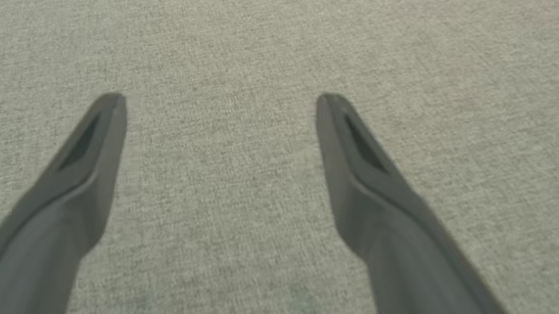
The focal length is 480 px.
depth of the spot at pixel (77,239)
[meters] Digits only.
0.079
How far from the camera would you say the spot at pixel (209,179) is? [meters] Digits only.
0.174
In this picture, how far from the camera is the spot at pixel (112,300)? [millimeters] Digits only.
145
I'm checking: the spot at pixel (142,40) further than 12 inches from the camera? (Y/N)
N.
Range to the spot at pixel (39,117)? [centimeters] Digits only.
18.9
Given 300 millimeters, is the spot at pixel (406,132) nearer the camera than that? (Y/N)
Y.
